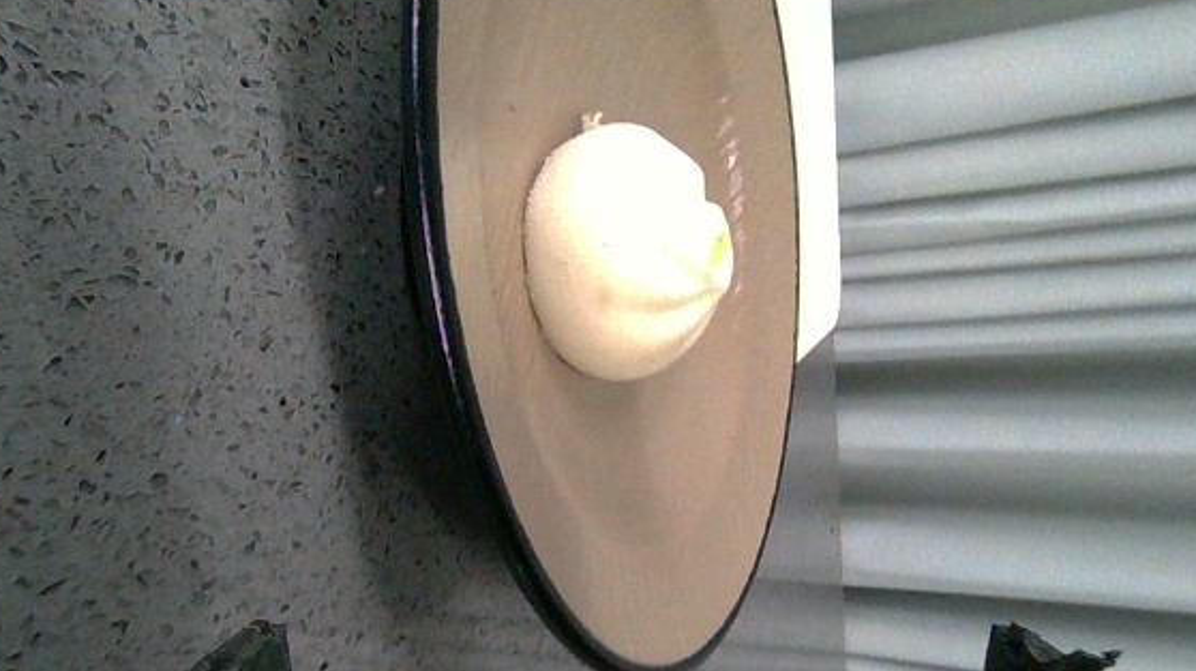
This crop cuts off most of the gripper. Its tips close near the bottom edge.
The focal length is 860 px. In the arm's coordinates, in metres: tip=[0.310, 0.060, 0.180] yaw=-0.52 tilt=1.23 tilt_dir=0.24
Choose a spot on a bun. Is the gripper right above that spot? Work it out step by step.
Bun: at (622, 247)
Spot straight below the gripper: (155, 633)
Offset right in the picture ≈ 0.057 m
Offset up in the picture ≈ 0.078 m
Picture right, in the arm's axes = (cos(yaw), sin(yaw)) = (cos(-0.52), sin(-0.52)) = (0.868, -0.497)
Picture up, in the arm's axes = (-sin(yaw), cos(yaw)) = (0.497, 0.868)
Move = offset right × picture right + offset up × picture up = 0.057 × (0.868, -0.497) + 0.078 × (0.497, 0.868) = (0.088, 0.039) m
New position = tip + move = (0.310, 0.060) + (0.088, 0.039) = (0.398, 0.099) m
Distance to move = √(0.088² + 0.039²) = 0.096 m
Lined up (within 0.02 m)? 0.096 ≥ 0.02, so no
